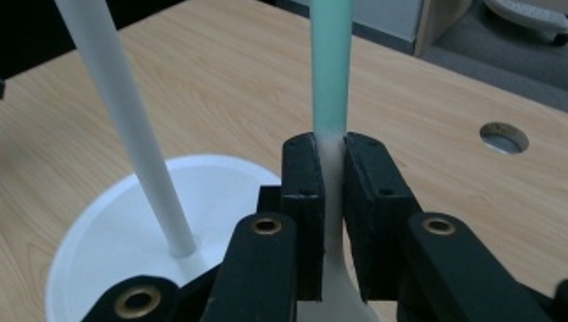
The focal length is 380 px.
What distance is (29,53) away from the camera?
144.5 centimetres

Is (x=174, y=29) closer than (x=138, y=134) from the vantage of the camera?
No

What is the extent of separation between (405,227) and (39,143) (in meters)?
0.460

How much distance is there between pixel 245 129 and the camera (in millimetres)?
428

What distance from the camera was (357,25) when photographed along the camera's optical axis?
172.8 cm

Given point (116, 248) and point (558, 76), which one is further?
point (558, 76)

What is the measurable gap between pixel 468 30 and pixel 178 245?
1877 mm

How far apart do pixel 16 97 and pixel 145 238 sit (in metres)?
0.311

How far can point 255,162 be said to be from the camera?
39.2 centimetres

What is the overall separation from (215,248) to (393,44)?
1.566 meters

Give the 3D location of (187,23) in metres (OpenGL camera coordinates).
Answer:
(-0.154, 0.220, -0.606)

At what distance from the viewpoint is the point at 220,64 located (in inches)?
20.45

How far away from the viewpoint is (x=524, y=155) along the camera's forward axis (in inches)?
14.98

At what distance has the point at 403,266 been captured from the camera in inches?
3.05

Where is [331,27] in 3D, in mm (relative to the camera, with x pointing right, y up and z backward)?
(11, 30, -84)

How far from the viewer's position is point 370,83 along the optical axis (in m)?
0.476

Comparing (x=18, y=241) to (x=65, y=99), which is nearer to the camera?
(x=18, y=241)

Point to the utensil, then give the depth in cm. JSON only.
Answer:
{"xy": [331, 36], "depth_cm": 8.5}
